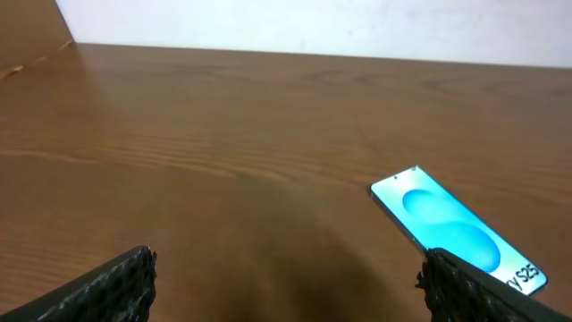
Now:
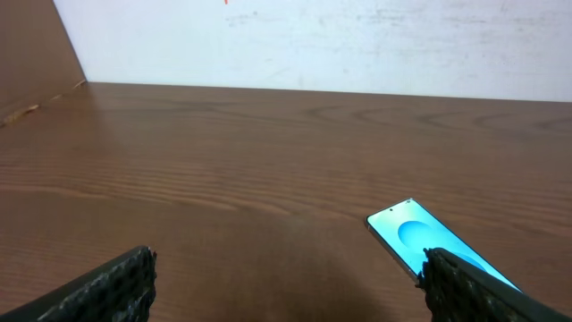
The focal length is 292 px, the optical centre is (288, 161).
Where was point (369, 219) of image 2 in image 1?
[373, 187]
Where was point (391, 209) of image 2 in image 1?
[395, 177]
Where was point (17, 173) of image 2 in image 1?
[2, 137]
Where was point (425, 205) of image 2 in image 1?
[431, 173]
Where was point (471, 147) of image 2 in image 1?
[479, 114]
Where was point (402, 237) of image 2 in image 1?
[407, 206]
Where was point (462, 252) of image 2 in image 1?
[468, 221]
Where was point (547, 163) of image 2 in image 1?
[558, 132]
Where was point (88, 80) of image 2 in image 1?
[76, 40]
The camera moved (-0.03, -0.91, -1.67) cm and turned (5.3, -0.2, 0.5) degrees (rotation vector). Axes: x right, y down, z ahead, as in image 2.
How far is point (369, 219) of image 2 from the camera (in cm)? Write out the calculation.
Same point in image 1: (373, 187)
Lens distortion: small
With the camera's turn undone = (373, 187) rotated by (-5.3, 0.2, -0.5) degrees = (376, 214)
Disparity in x = 376 - 369 = 7 px, too small to triangulate
Depth by eye ≈ 30.9 cm
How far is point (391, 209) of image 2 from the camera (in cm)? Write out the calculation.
Same point in image 1: (395, 177)
Lens distortion: small
With the camera's turn undone = (395, 177) rotated by (-5.3, 0.2, -0.5) degrees = (397, 203)
Disparity in x = 397 - 391 = 6 px, too small to triangulate
Depth by eye ≈ 31.9 cm
